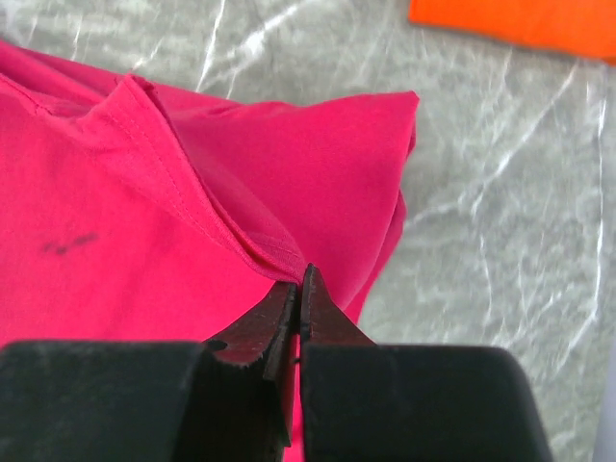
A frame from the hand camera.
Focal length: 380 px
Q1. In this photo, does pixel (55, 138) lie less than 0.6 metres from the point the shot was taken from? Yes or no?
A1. Yes.

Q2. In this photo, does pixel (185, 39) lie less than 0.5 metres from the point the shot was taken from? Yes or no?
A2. Yes.

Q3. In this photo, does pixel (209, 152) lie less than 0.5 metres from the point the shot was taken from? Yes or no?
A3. Yes.

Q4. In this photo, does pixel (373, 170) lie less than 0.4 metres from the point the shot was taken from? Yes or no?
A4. Yes.

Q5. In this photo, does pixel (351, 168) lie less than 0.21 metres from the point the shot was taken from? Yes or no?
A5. No.

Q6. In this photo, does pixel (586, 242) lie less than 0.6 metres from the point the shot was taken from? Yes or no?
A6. Yes.

